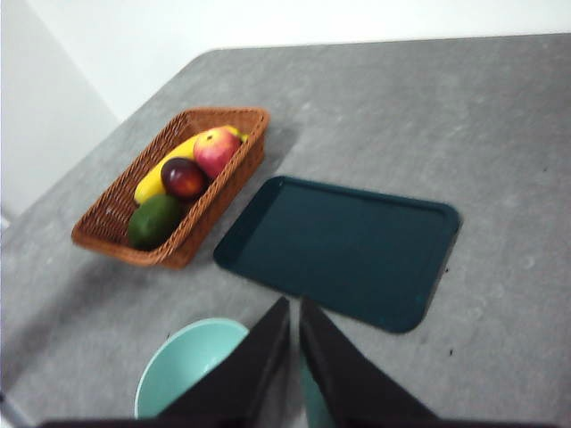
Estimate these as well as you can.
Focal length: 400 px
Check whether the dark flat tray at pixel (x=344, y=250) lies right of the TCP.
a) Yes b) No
a)
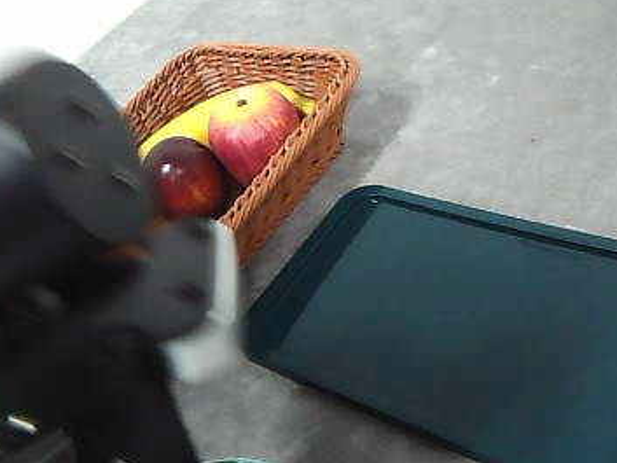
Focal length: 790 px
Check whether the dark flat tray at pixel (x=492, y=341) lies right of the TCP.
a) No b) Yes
b)
